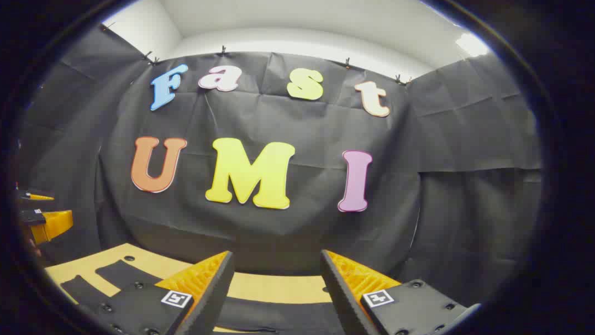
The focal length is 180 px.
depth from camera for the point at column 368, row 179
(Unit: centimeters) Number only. 81.2
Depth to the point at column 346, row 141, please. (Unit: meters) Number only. 0.839
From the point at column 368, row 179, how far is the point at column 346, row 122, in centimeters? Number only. 33.8
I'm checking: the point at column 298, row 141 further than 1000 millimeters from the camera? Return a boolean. false
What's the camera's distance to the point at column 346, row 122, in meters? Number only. 0.872
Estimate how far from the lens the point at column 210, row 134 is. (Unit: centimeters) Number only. 71.6
